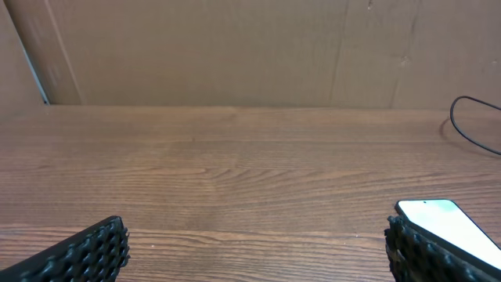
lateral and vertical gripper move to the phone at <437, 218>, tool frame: 22 cm right; 14 cm down
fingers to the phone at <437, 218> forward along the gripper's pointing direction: 16 cm
